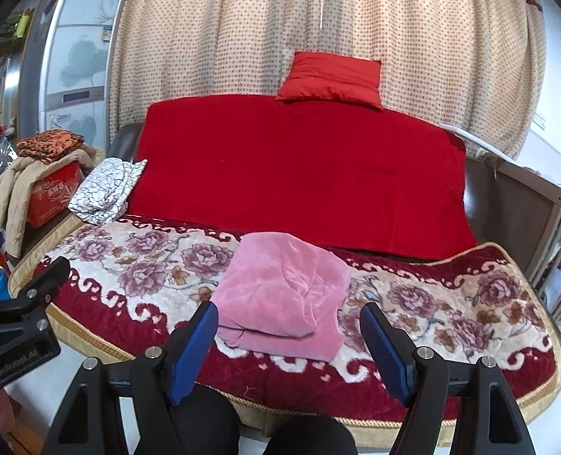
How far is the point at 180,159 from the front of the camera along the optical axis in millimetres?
855

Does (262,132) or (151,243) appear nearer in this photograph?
(151,243)

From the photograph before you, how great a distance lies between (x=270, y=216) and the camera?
767 millimetres

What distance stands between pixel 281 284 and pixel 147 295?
0.294m

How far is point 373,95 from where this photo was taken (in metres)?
0.776

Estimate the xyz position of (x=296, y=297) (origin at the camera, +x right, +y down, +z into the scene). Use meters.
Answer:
(0.024, 0.102, 0.339)

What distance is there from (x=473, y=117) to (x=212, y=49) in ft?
4.412

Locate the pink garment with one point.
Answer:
[282,292]

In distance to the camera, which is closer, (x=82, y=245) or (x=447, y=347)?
(x=447, y=347)

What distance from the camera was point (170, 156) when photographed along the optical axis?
0.866 m

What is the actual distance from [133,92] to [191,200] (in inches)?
36.09

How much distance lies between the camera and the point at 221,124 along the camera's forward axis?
2.784 feet

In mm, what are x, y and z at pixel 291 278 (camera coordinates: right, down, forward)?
(19, 89, 410)

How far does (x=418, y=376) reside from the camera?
63mm

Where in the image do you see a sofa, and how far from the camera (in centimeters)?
(88, 276), 45.8 centimeters

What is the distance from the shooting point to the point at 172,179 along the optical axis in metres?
0.840

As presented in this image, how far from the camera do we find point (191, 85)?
1016 mm

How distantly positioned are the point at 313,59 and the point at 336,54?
14.2cm

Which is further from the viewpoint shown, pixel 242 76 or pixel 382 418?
pixel 242 76
